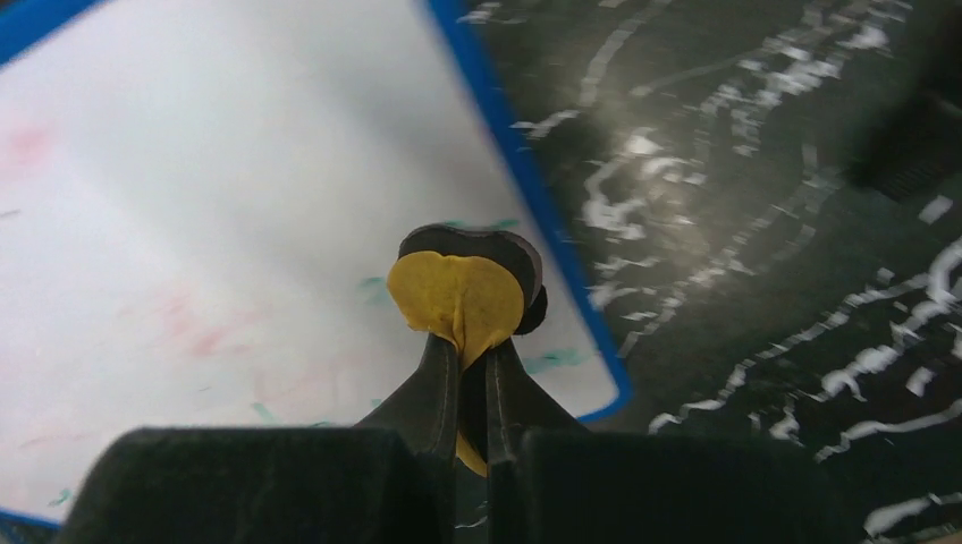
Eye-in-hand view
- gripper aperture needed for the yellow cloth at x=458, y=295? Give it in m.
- About 0.031 metres.
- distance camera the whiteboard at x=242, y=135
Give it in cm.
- About 21.5 centimetres.
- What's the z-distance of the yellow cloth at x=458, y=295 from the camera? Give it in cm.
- About 11.8 centimetres.
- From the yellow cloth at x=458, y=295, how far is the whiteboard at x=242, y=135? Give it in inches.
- About 6.1 inches.
